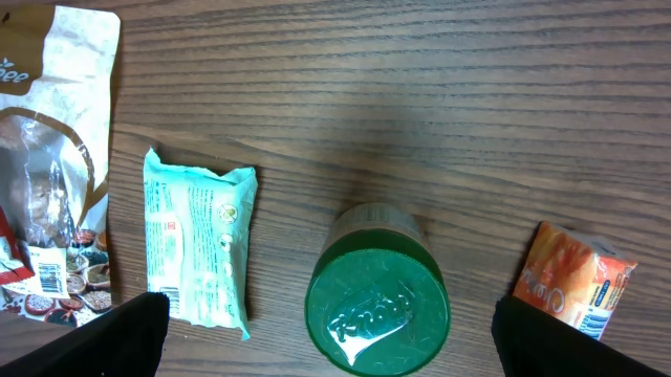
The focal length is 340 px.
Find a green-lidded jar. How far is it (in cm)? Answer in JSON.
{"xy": [379, 304], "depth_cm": 14.9}
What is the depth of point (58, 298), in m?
0.244
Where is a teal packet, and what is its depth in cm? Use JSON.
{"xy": [199, 246], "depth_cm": 22.6}
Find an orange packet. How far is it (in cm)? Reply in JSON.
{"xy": [572, 283], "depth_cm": 17.1}
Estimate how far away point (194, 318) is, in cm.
24.5
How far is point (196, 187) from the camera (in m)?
0.214
